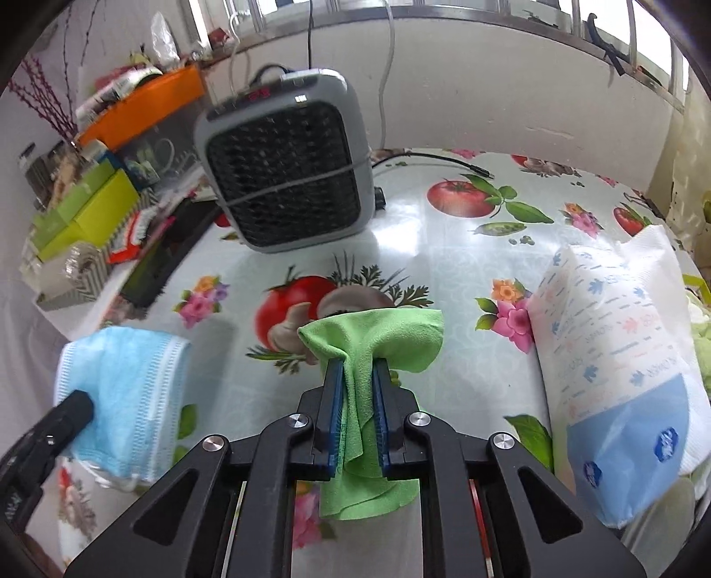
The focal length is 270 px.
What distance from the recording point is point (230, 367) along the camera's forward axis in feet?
0.539

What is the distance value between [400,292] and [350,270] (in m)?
0.040

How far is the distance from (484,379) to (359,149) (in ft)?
0.527

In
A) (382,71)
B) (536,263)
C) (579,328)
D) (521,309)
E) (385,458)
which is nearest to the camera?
(385,458)

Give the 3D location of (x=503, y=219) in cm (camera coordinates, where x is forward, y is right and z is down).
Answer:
(21.2, 13.4, -7.1)

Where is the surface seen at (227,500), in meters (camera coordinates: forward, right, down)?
(0.053, -0.034, 0.055)

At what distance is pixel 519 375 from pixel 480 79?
442 mm

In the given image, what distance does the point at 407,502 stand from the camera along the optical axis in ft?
0.329

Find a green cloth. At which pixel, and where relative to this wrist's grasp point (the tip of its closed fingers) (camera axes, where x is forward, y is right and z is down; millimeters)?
(378, 338), offset (-18, 9, -20)

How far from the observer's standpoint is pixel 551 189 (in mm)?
235

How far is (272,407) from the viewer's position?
145mm

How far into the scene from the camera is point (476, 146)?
39.7 cm

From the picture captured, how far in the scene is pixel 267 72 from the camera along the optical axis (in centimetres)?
15.5

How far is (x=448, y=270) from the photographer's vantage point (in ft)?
0.612

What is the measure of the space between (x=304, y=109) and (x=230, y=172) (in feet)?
0.214

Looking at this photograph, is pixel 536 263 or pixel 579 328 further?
pixel 536 263

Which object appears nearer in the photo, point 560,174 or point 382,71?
point 560,174

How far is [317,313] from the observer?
0.180 metres
